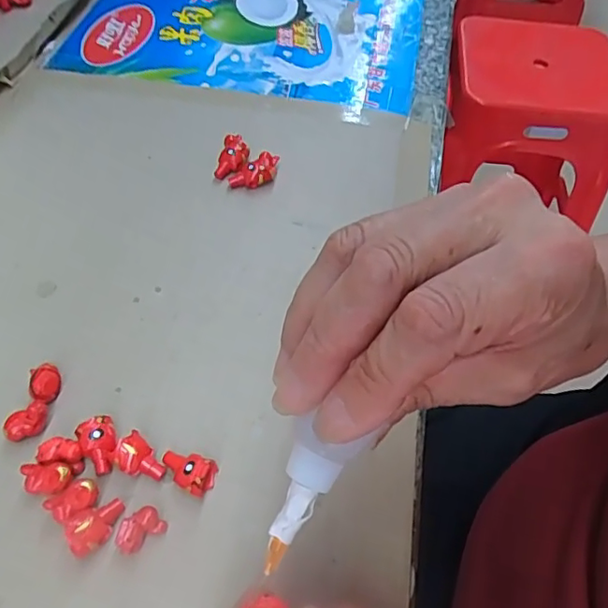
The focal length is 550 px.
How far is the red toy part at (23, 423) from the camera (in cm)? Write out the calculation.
Edge pixels: (4, 434), (49, 407)
Actual size ≈ 2.5 cm
Apparent size = √((49 − 4)² + (434 − 407)²) = 52 px
Depth = focal length × actual size ÷ apparent size = 550 × 2.5 ÷ 52 = 26.4 cm
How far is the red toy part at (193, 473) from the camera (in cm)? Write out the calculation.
Edge pixels: (162, 461), (214, 482)
Actual size ≈ 2.6 cm
Apparent size = √((214 − 162)² + (482 − 461)²) = 56 px
Depth = focal length × actual size ÷ apparent size = 550 × 2.6 ÷ 56 = 25.5 cm
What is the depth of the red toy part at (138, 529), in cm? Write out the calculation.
Edge pixels: (115, 544), (159, 515)
Actual size ≈ 2.3 cm
Apparent size = √((159 − 115)² + (544 − 515)²) = 53 px
Depth = focal length × actual size ÷ apparent size = 550 × 2.3 ÷ 53 = 23.9 cm
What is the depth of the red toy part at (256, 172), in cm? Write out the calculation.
Edge pixels: (231, 188), (278, 157)
Actual size ≈ 3.8 cm
Apparent size = √((278 − 231)² + (188 − 157)²) = 56 px
Depth = focal length × actual size ÷ apparent size = 550 × 3.8 ÷ 56 = 37.3 cm
